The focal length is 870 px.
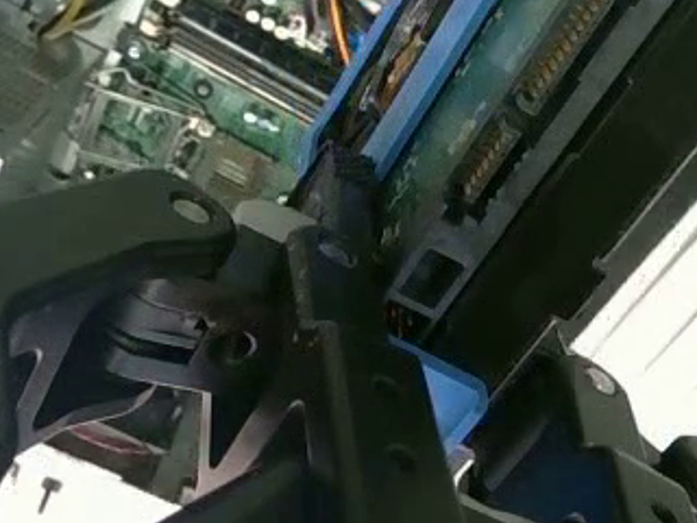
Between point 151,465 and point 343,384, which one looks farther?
point 151,465

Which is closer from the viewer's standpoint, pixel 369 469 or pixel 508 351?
pixel 369 469

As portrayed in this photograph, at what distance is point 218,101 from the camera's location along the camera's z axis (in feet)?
1.665

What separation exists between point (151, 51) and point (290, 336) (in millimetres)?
423

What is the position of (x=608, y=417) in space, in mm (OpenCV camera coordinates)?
(36, 22, 119)

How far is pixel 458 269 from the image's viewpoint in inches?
4.95

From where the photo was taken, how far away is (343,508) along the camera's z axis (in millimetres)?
76

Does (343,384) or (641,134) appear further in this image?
(641,134)

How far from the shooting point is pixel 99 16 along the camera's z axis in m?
0.494

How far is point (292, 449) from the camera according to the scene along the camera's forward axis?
3.69 inches

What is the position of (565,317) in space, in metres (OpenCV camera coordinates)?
(0.032, 0.008, 0.125)

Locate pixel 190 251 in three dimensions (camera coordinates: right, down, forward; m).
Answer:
(-0.019, -0.001, 0.106)

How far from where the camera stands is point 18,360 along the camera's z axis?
95 millimetres

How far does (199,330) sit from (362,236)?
0.102ft

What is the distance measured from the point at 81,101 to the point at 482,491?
41.7cm

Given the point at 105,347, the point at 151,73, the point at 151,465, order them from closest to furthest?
the point at 105,347 → the point at 151,465 → the point at 151,73

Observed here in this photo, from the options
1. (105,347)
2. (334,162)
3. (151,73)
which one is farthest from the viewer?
(151,73)

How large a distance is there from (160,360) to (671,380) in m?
0.564

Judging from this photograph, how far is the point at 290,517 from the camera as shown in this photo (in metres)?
0.081

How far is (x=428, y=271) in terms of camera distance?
12.8 cm

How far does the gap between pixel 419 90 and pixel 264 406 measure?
6.7cm

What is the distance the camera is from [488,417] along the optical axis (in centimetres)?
13.1

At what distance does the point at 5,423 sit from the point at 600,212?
0.080m
